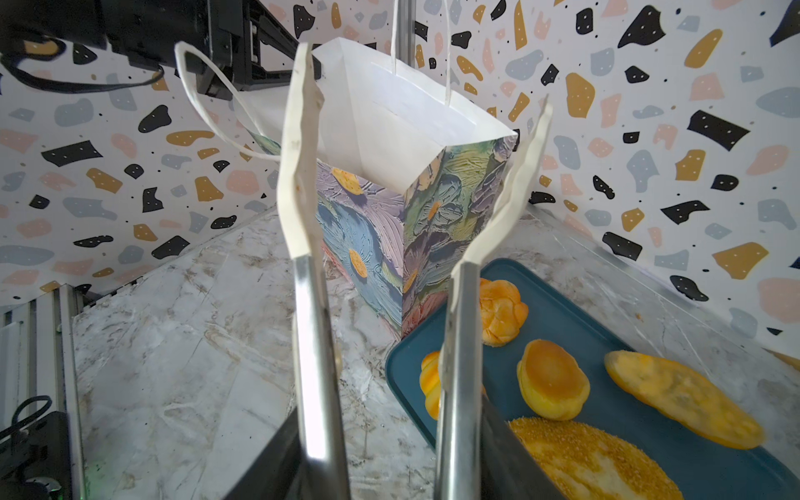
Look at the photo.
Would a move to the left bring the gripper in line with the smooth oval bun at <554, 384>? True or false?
False
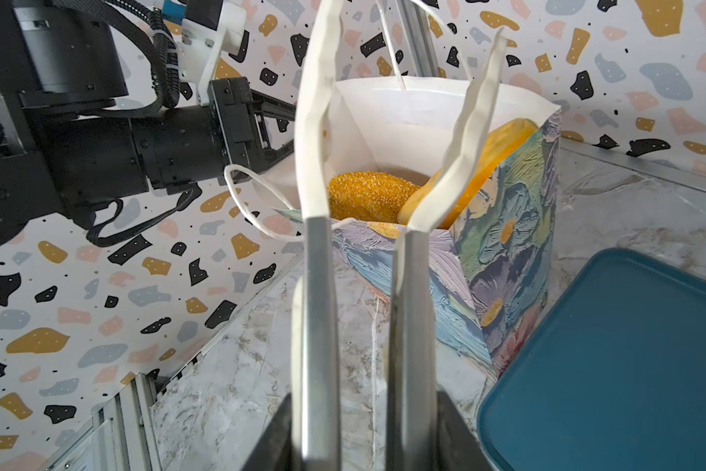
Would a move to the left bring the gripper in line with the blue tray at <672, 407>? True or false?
False
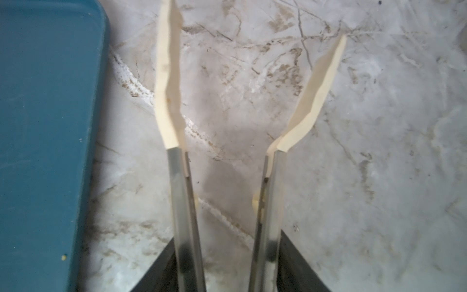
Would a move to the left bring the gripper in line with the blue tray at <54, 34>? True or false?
True
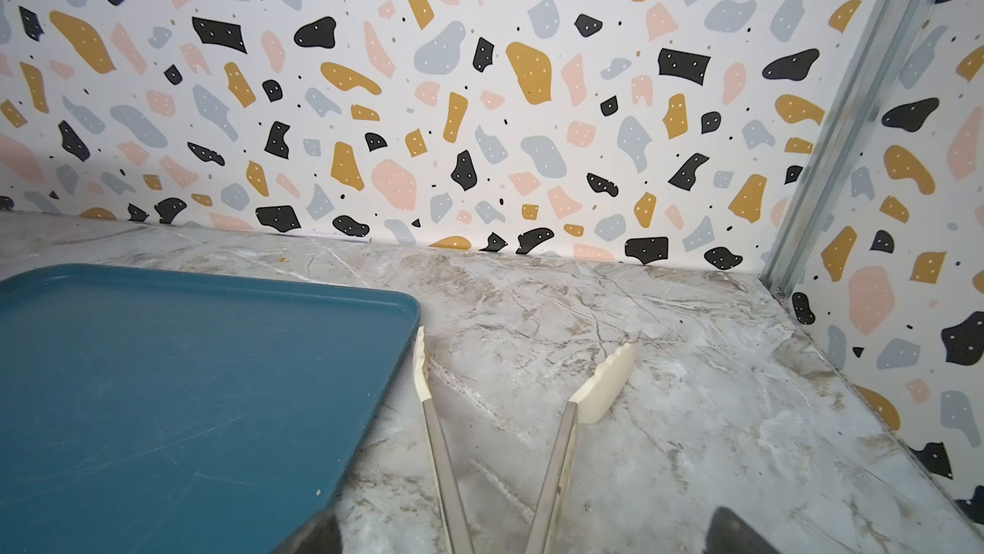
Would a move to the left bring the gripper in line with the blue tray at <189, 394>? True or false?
True
